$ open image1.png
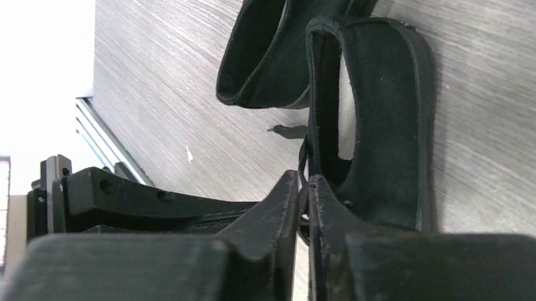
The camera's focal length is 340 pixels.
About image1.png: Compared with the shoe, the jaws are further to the left in the image.
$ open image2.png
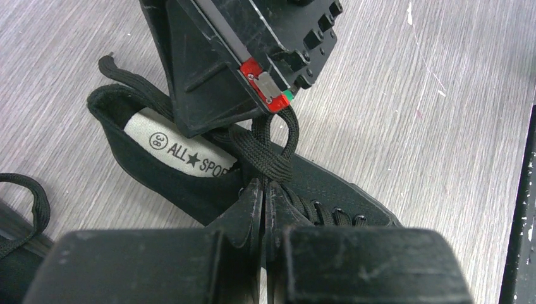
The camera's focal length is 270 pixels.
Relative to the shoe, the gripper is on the right.
